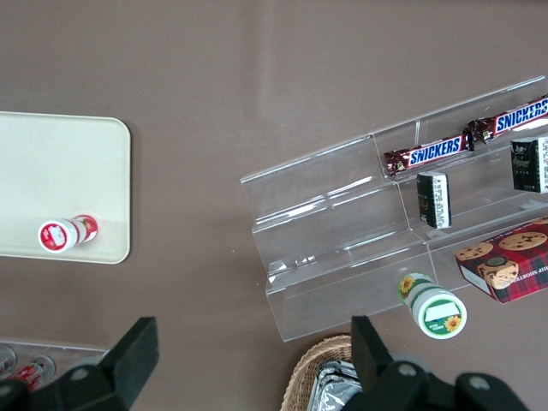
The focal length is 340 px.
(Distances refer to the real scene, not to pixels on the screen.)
Distance from point (324, 297) to point (387, 57)? About 39.4 centimeters
Distance from point (448, 276) to point (354, 101)? About 30.5 centimeters
Distance from point (399, 216) to point (211, 242)? About 32.6 centimeters
Compute the depth of point (387, 57) in camera coordinates. About 54.1 centimeters
What's the camera's distance to point (399, 216)? About 57.5 centimeters
